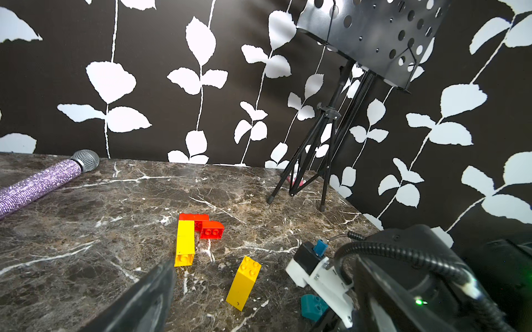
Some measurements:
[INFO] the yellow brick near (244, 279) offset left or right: left: 2.6 centimeters
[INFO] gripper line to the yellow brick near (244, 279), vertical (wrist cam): down: 19.7 centimeters
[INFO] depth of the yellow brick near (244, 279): 29.0 centimeters
